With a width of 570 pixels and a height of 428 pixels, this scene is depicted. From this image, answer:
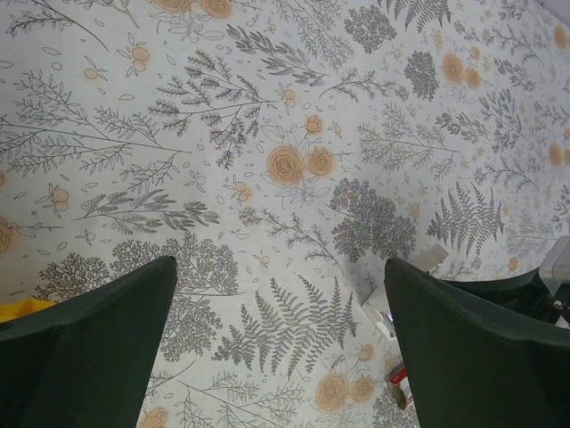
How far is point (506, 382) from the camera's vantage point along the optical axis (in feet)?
0.23

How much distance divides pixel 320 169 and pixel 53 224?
0.779 ft

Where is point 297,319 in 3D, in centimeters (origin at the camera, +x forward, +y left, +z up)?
(34.1, -1.0, -9.9)

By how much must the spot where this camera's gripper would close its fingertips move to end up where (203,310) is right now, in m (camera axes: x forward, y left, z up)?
(0.151, 0.069, -0.061)

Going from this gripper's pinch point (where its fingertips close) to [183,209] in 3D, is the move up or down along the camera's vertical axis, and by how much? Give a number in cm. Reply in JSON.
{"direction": "up", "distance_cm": 2.6}

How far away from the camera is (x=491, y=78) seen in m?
0.49

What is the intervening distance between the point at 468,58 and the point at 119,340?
53.8 cm

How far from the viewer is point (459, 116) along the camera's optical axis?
45.7 cm

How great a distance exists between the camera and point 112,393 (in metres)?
0.10

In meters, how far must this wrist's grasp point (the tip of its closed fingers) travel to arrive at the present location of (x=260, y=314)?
0.19

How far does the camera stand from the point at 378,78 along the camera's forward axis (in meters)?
0.40

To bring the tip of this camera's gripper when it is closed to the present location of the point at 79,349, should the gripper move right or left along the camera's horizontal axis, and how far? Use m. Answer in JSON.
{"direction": "left", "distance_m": 0.045}

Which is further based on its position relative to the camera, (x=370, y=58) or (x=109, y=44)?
(x=370, y=58)

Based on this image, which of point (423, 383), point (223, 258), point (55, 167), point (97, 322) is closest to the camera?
point (97, 322)

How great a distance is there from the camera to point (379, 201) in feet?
1.28

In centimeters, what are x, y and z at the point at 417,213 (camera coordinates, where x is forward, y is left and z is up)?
(41.8, -15.7, 0.6)

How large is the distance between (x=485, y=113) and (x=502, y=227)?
0.537ft

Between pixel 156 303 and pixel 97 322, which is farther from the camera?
pixel 156 303

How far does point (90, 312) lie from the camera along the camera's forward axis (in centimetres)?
8.6

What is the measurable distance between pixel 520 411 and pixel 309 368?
302 mm

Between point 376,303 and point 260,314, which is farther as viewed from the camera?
point 376,303

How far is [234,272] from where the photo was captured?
1.030 feet

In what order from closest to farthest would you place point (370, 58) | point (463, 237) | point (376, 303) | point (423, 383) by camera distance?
point (423, 383) < point (376, 303) < point (370, 58) < point (463, 237)

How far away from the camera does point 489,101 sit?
48.8 centimetres

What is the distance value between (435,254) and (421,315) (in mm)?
246

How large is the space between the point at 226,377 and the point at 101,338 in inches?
9.62

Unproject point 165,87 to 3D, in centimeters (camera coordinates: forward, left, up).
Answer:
(29.1, 10.3, 11.0)
